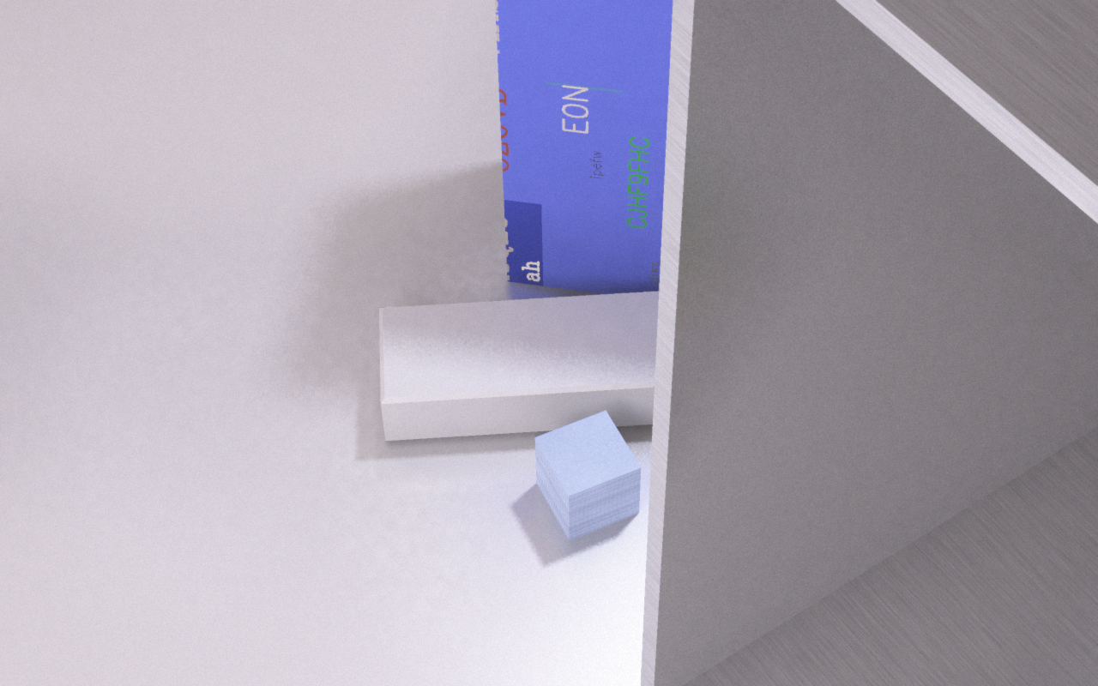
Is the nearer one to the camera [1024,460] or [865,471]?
[865,471]

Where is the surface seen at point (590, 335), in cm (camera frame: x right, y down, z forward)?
(1.4, -0.2, 64.5)

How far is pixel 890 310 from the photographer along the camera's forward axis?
0.498 metres

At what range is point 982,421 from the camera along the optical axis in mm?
581

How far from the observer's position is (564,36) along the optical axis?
1.953ft

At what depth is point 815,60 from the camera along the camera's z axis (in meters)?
0.404

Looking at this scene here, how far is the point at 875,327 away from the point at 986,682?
14.0 centimetres

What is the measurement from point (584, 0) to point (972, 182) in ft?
0.503

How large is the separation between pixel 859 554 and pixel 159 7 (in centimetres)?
37.3

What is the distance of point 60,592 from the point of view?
2.006ft

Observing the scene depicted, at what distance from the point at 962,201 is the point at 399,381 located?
0.718 ft

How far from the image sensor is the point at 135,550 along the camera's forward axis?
0.621 m

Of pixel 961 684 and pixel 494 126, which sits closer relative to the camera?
pixel 961 684

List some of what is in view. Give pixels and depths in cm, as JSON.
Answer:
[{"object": "block", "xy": [588, 475], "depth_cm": 60.7}]

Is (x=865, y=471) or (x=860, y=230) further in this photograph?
(x=865, y=471)

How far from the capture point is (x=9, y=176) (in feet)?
2.382

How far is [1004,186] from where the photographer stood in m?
0.490

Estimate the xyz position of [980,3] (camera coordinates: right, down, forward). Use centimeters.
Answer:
(7.0, -5.5, 31.7)
